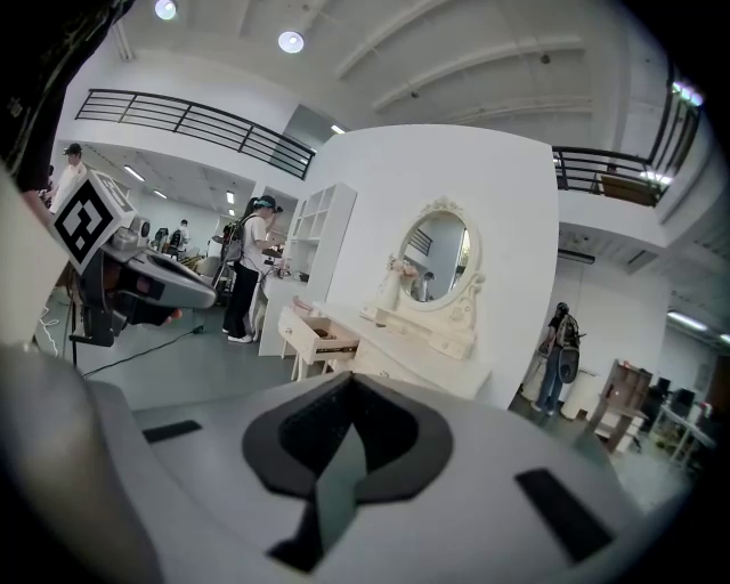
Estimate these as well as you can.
Question: Can you tell me whether the point at (291, 162) or the point at (343, 361) is closer to the camera?
Answer: point at (343, 361)

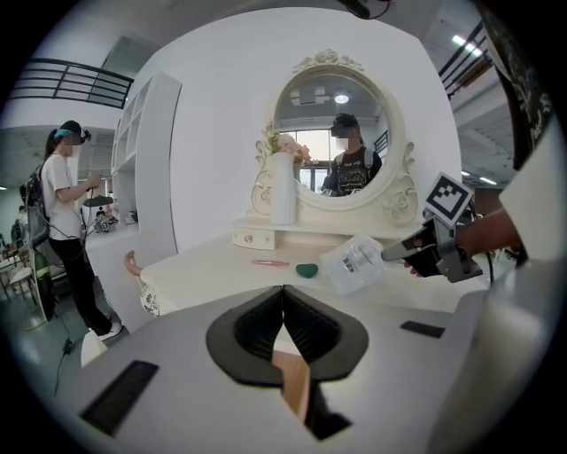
Question: Can you tell me whether the point at (246, 144) or the point at (178, 186) is closer to the camera?
Answer: point at (246, 144)

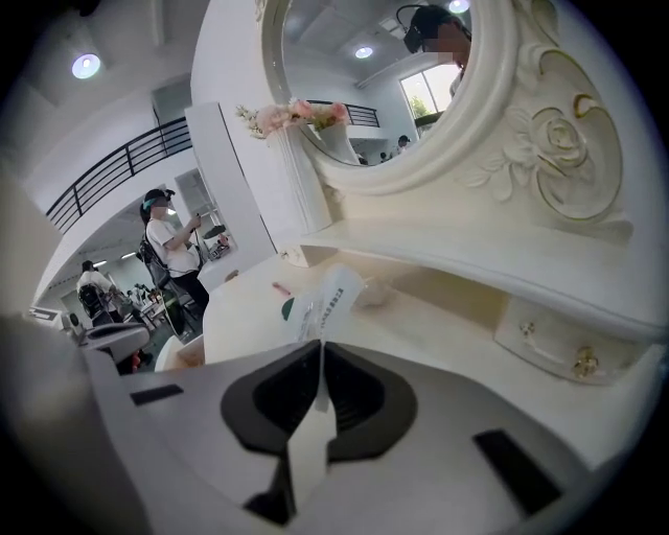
Question: Can you tell me whether the point at (332, 225) or the point at (425, 246) is closer to the camera?
Answer: point at (425, 246)

